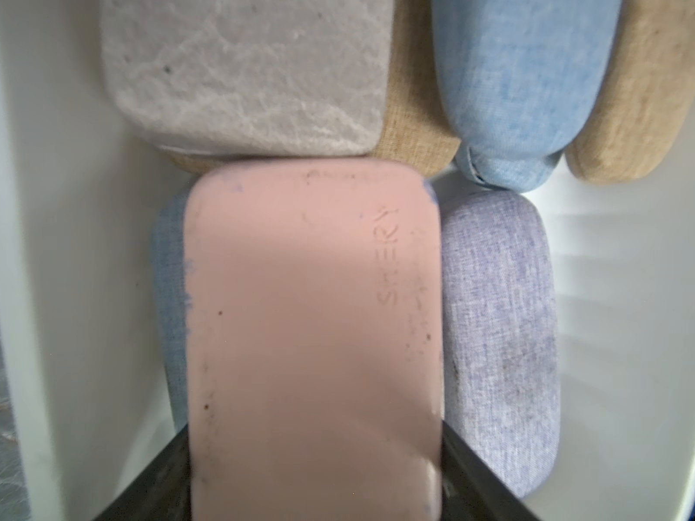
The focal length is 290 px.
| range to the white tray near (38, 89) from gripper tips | 11 centimetres |
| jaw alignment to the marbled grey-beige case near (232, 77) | left by 2 centimetres / up by 9 centimetres |
